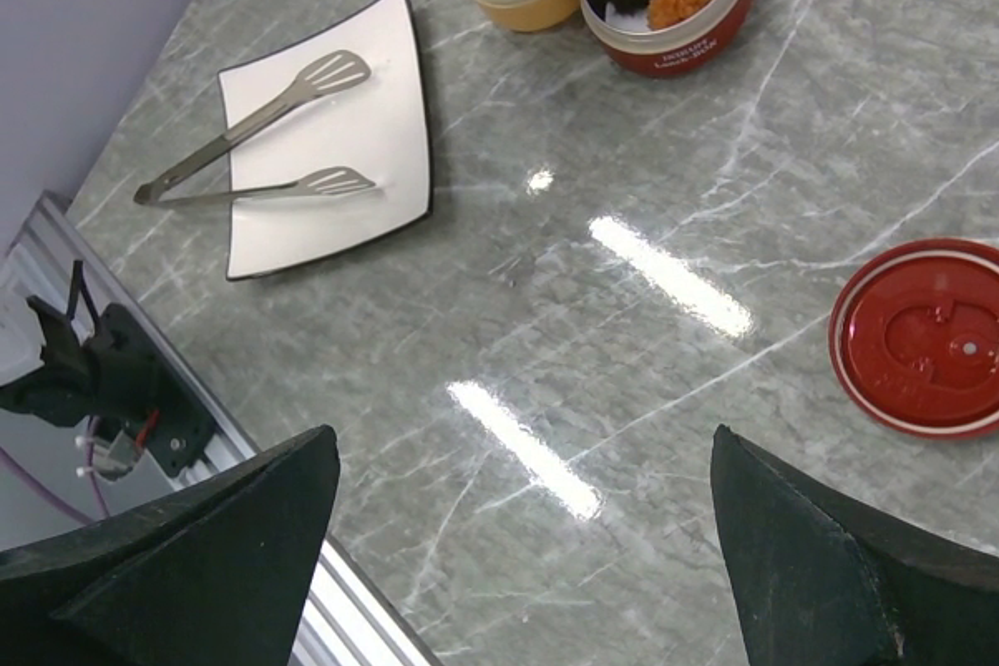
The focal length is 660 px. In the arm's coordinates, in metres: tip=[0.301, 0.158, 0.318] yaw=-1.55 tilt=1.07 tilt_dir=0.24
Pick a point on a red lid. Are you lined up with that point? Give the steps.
Red lid: pixel (946, 324)
Where the gripper would land if lowered straight down: (716, 456)
Gap right in the picture ≈ 0.139 m
Gap up in the picture ≈ 0.076 m
Picture right, in the arm's axes = (cos(yaw), sin(yaw)) = (cos(-1.55), sin(-1.55)) = (0.021, -1.000)
Picture up, in the arm's axes = (-sin(yaw), cos(yaw)) = (1.000, 0.021)
Move = gap right × picture right + gap up × picture up = 0.139 × (0.021, -1.000) + 0.076 × (1.000, 0.021) = (0.079, -0.137) m
New position = tip + move = (0.301, 0.158) + (0.079, -0.137) = (0.380, 0.021) m
Length of the move = √(0.079² + (-0.137)²) = 0.158 m
Lined up (within 0.02 m)? 0.158 ≥ 0.02, so no
